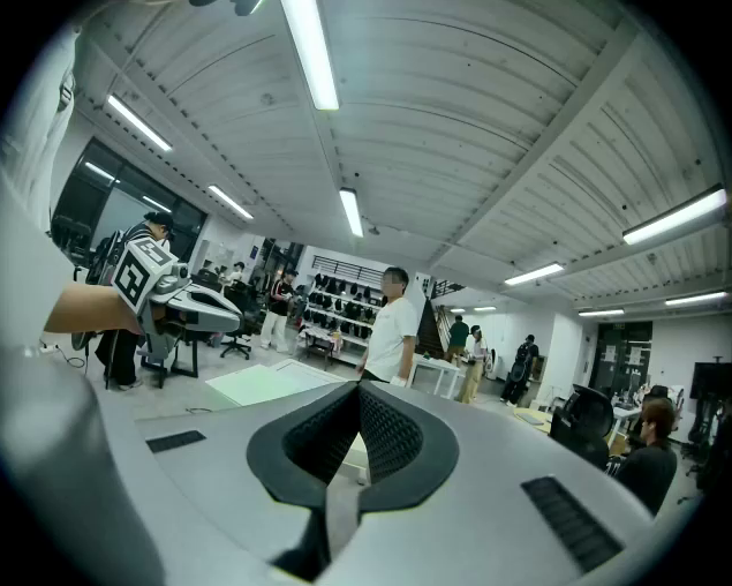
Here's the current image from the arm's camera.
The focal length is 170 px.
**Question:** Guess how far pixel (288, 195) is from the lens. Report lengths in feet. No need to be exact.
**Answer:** Maybe 9 ft.

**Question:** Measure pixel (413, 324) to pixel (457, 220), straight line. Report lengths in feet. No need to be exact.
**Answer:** Estimated: 7 ft.

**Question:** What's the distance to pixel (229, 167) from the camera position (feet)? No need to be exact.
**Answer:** 7 ft.

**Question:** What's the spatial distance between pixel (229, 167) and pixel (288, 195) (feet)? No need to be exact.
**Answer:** About 4 ft apart.

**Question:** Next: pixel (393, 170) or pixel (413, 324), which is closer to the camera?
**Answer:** Pixel (413, 324) is nearer.

